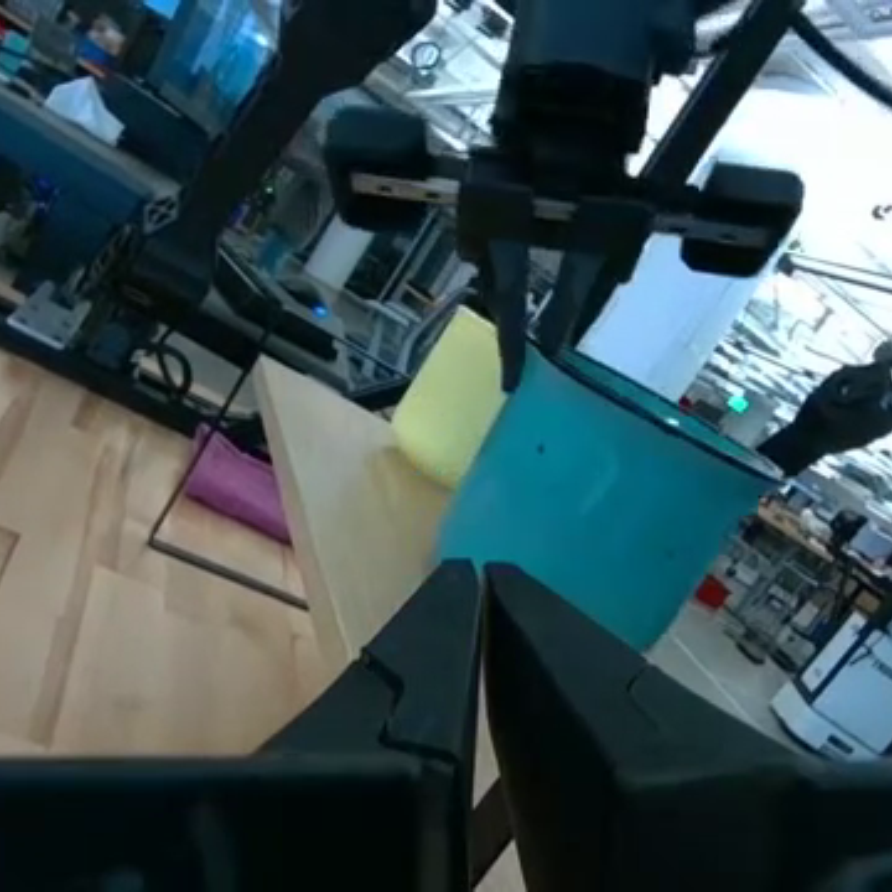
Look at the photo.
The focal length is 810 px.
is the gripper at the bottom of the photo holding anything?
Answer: nothing, its jaws look closed and empty
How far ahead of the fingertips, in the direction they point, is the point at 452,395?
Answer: 13.4 in.
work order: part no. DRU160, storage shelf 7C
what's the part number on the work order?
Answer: DRU160
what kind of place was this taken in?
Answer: it looks like a cluttered indoor lab or workshop with a wooden tabletop in the foreground.
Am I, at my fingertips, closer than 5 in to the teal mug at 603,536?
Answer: No.
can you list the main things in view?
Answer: there's a teal cup-like container with a dark rim, a pale yellow object, a pinkish-purple item, a wooden board, black robot arms and some equipment in the background.
